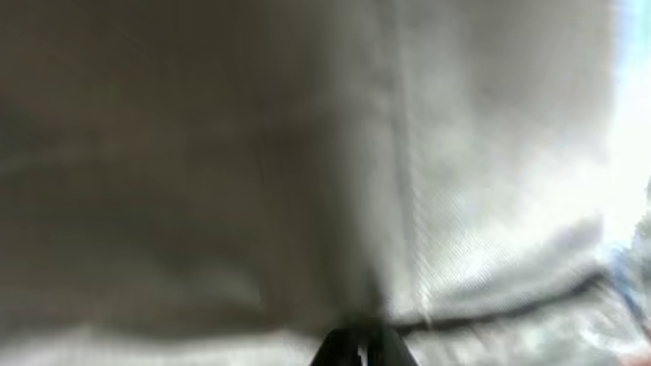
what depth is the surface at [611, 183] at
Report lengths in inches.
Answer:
5 inches.
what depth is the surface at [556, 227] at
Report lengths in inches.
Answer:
5 inches.
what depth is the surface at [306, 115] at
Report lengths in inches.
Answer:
4 inches.
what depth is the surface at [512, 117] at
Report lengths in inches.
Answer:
4 inches.
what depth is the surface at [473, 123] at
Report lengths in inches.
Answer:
4 inches.
